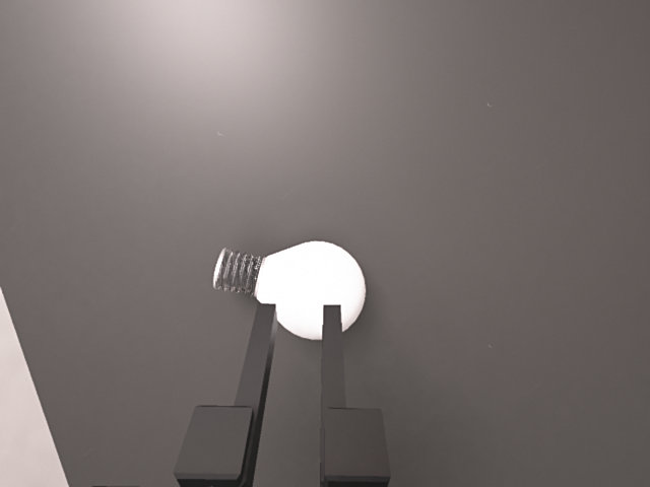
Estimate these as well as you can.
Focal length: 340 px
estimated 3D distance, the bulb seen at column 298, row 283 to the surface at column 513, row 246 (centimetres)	16.4
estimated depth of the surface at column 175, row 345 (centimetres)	24.3
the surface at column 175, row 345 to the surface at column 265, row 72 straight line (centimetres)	19.5
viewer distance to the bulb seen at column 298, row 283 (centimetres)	18.3
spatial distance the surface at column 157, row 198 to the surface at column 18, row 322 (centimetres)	13.1
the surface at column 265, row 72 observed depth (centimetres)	20.9
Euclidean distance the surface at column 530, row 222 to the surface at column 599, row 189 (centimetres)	5.3
